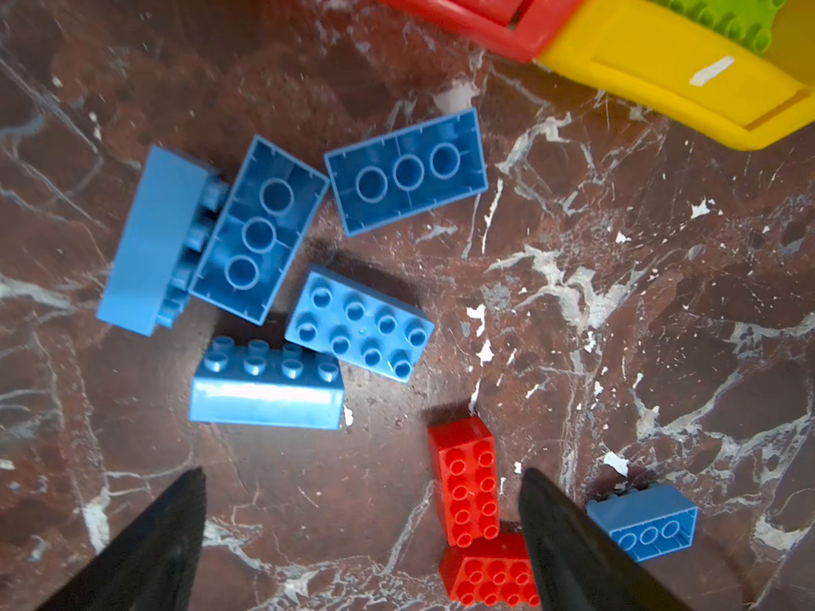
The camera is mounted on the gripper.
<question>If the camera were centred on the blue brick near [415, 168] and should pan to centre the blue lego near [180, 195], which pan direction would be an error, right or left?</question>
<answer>Right</answer>
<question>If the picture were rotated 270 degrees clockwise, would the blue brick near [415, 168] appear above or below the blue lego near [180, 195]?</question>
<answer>Above</answer>
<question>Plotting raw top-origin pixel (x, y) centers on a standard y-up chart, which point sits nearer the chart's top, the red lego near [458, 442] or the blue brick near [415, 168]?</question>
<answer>The red lego</answer>
